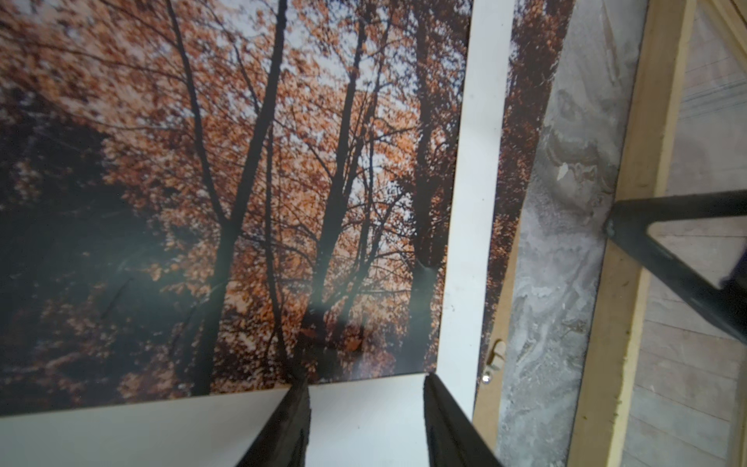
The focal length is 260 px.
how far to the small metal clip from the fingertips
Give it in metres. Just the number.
0.083

